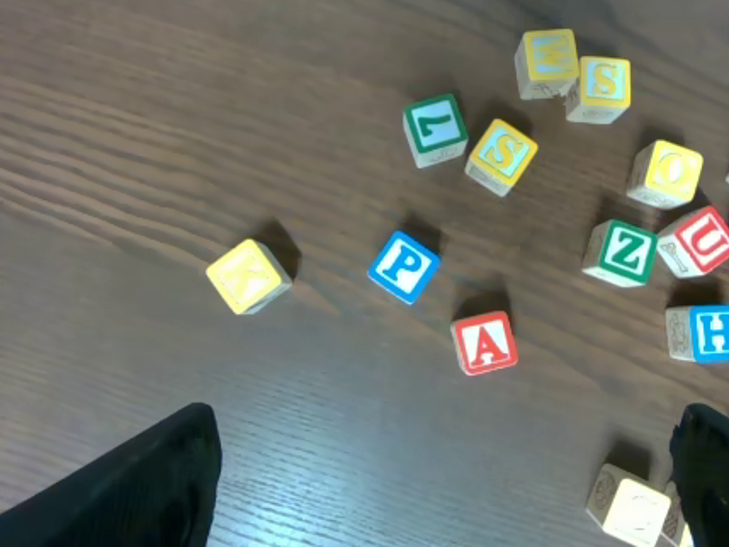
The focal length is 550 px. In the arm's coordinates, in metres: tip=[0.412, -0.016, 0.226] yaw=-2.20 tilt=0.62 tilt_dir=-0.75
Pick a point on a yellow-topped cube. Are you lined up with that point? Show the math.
Yellow-topped cube: pixel (546, 56)
Spot straight below the gripper: (405, 360)
Gap right in the picture ≈ 0.077 m
Gap up in the picture ≈ 0.176 m
Picture right, in the arm's axes = (cos(yaw), sin(yaw)) = (cos(-2.20), sin(-2.20)) = (-0.589, -0.808)
Picture up, in the arm's axes = (-sin(yaw), cos(yaw)) = (0.808, -0.589)
Move = gap right · picture right + gap up · picture up = 0.077 · (-0.589, -0.808) + 0.176 · (0.808, -0.589) = (0.097, -0.166) m
New position = tip + move = (0.412, -0.016) + (0.097, -0.166) = (0.509, -0.182) m
Length of the move = √(0.097² + (-0.166)²) = 0.192 m
Lined up (within 0.02 m)? 0.192 ≥ 0.02, so no
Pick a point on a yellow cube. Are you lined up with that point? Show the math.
Yellow cube: pixel (247, 276)
Spot straight below the gripper: (405, 360)
Gap right in the picture ≈ -0.087 m
Gap up in the picture ≈ 0.044 m
Picture right, in the arm's axes = (cos(yaw), sin(yaw)) = (cos(-2.20), sin(-2.20)) = (-0.589, -0.808)
Picture up, in the arm's axes = (-sin(yaw), cos(yaw)) = (0.808, -0.589)
Move = gap right · picture right + gap up · picture up = -0.087 · (-0.589, -0.808) + 0.044 · (0.808, -0.589) = (0.087, 0.044) m
New position = tip + move = (0.412, -0.016) + (0.087, 0.044) = (0.499, 0.028) m
Length of the move = √(0.087² + 0.044²) = 0.097 m
Lined up (within 0.02 m)? 0.097 ≥ 0.02, so no
